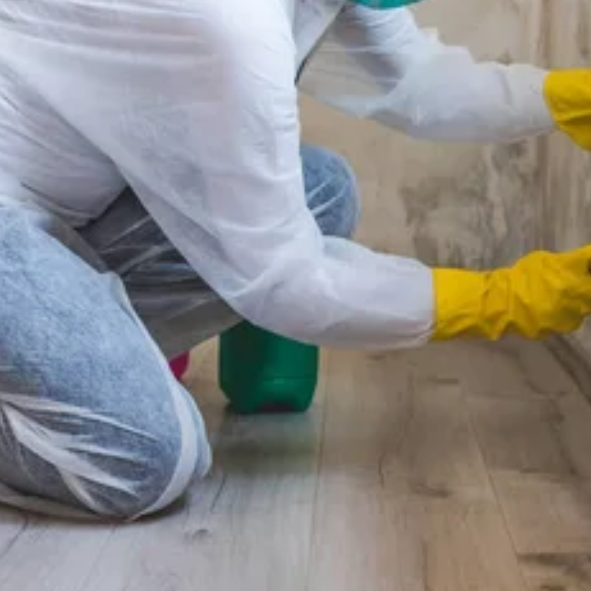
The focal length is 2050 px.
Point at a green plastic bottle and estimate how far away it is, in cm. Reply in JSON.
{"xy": [264, 372], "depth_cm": 257.7}
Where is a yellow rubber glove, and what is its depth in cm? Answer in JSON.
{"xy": [525, 292], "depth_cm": 220.6}
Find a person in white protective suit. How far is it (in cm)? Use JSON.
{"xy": [182, 162], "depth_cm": 214.2}
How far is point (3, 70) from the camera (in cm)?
224.0
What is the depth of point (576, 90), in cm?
246.1
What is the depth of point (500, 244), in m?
3.250
